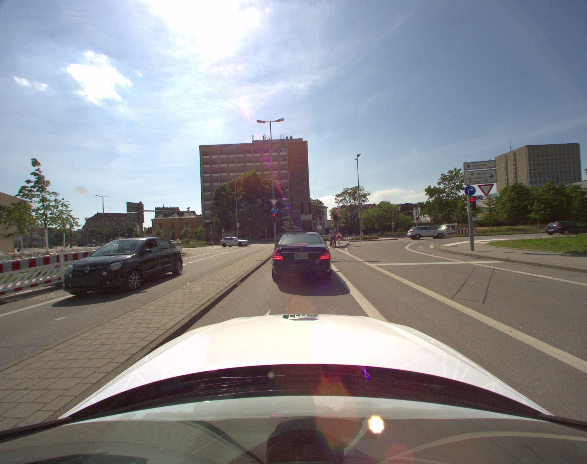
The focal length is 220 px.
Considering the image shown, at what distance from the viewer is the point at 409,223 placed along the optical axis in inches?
2130

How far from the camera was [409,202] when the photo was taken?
77.2 metres

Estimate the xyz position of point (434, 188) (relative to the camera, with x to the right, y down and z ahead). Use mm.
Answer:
(32350, -9828, 52101)

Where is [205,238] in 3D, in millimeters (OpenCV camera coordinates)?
(-31462, 2728, 74625)

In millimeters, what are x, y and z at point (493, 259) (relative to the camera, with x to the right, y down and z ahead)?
(9315, 1348, 10460)

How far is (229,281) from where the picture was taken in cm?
639

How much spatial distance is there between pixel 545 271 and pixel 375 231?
182 feet

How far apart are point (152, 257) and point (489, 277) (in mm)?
10759

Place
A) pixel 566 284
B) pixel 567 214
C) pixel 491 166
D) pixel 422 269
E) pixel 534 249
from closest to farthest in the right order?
pixel 566 284 → pixel 422 269 → pixel 534 249 → pixel 491 166 → pixel 567 214

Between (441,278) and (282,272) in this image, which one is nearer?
(282,272)

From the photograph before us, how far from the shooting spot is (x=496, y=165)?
12600 mm

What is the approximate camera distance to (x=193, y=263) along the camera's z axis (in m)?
12.7

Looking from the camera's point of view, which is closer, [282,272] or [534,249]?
[282,272]

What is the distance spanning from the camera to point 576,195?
56.4 metres

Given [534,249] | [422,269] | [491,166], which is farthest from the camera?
[491,166]

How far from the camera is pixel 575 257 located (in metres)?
9.02

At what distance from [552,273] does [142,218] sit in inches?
1337

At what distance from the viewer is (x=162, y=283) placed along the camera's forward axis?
23.6ft

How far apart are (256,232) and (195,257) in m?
42.9

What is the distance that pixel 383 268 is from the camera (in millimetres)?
8792

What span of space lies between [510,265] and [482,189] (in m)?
6.02

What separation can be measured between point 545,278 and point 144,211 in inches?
1314

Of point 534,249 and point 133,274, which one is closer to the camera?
point 133,274
